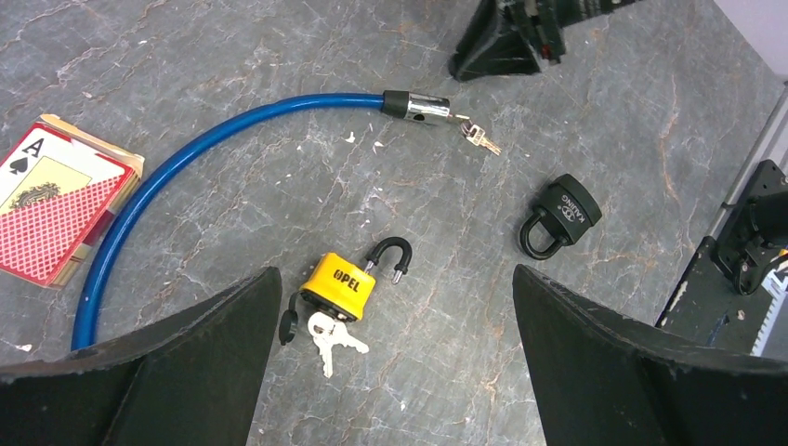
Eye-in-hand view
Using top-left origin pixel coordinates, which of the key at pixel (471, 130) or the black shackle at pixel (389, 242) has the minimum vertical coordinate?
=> the key
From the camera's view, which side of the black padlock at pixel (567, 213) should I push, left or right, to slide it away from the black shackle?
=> left
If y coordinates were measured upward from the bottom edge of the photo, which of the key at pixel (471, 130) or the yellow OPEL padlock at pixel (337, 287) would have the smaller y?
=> the yellow OPEL padlock
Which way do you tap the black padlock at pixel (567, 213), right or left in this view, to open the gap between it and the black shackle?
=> right
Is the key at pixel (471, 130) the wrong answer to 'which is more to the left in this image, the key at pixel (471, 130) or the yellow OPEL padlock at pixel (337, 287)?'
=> yes
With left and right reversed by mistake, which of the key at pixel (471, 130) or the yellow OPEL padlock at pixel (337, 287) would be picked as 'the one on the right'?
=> the yellow OPEL padlock
